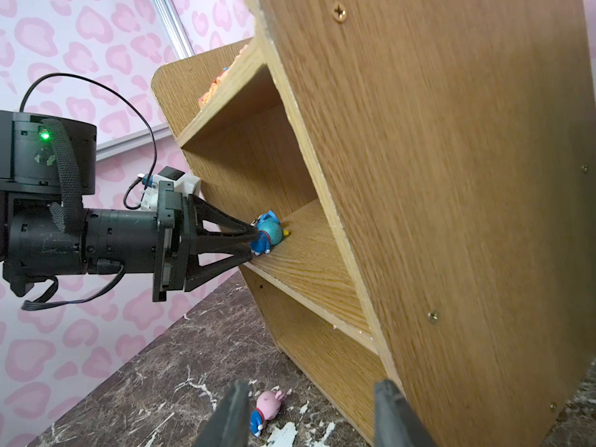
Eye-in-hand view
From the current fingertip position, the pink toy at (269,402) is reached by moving 49 millimeters to the left, 262 millimeters down and 182 millimeters forward.
